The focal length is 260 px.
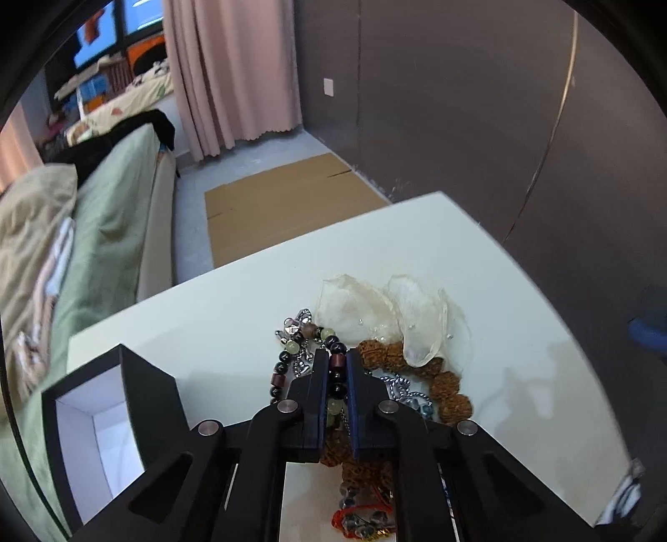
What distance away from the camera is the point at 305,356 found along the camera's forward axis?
0.155 metres

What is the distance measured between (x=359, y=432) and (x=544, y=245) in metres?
0.584

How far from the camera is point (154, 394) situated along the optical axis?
4.31 inches

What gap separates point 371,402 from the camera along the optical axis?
8.4 centimetres

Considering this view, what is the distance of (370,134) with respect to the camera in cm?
85.3

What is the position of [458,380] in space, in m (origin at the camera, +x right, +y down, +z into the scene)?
(0.071, 0.052, 0.130)

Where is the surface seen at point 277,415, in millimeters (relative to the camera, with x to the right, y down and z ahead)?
(-19, 40, 73)

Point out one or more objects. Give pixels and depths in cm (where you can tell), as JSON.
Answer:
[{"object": "white table", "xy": [209, 317], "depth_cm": 17.6}, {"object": "silver chain", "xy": [400, 386]}, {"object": "dark beaded bracelet", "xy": [337, 375]}, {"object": "open black box", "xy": [104, 417]}, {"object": "red cord", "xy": [338, 518]}]

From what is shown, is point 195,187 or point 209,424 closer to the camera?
point 209,424

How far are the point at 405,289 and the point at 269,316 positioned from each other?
0.096 m

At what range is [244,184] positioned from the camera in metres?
1.070

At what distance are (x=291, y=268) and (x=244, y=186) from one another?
1.042 meters

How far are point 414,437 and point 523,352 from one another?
5.64 inches

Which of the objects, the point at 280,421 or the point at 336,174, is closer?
the point at 280,421

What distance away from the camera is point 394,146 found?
0.768 metres

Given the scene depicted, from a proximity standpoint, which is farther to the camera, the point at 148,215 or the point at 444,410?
the point at 148,215

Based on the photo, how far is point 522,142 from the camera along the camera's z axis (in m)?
0.359

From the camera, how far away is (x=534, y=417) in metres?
0.120
